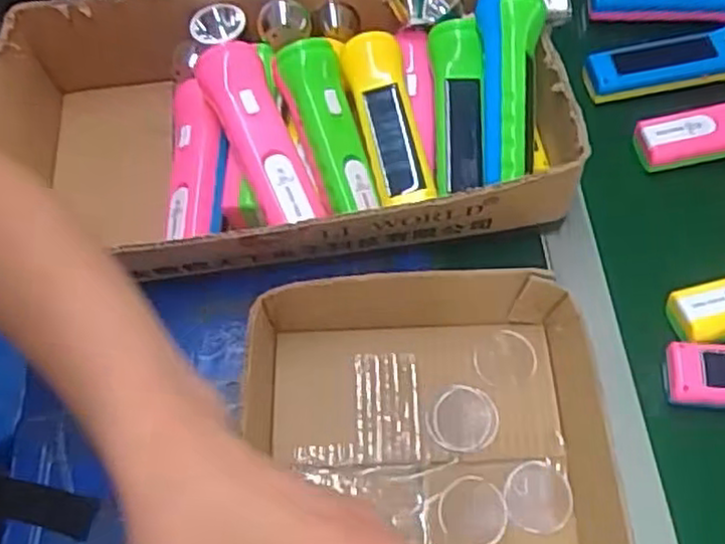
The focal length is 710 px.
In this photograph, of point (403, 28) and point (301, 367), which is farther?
point (403, 28)

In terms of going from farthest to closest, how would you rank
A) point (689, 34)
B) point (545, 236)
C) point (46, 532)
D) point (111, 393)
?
point (689, 34), point (545, 236), point (46, 532), point (111, 393)

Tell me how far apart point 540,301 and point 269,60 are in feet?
0.91

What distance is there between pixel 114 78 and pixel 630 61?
1.497 feet

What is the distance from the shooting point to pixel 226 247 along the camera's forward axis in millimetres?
488

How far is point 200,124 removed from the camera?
554mm

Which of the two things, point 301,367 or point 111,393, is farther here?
point 301,367

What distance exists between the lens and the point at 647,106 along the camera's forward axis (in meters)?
0.64

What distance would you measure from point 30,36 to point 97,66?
5.4 centimetres

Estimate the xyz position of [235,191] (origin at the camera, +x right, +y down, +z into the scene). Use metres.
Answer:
(-0.096, -0.061, 0.538)

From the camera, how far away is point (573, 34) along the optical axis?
2.283 ft

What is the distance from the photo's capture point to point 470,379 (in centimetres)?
50.2

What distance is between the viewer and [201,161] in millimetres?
559

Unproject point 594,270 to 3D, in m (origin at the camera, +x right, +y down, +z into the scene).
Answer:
(0.186, -0.001, 0.559)

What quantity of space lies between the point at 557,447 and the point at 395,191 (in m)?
0.21

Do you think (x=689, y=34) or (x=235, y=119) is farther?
(x=689, y=34)

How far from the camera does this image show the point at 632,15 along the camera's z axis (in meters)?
0.67

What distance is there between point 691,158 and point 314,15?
344mm

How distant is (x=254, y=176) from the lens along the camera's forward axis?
0.52 m

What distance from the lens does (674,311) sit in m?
0.51

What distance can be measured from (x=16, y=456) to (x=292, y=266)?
23.3 cm

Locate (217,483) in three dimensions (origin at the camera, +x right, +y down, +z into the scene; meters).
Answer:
(-0.050, 0.073, 0.249)

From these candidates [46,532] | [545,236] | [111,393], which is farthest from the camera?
[545,236]
